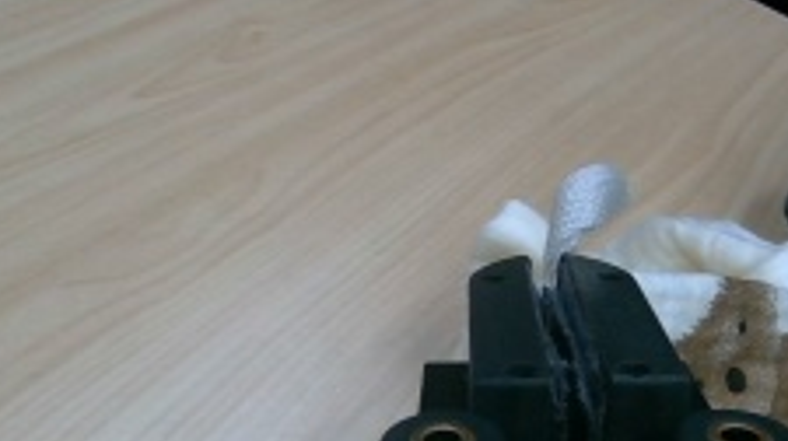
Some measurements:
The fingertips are 4 in off the tabletop.
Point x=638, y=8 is 0 in above the tabletop.
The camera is 7 in above the tabletop.
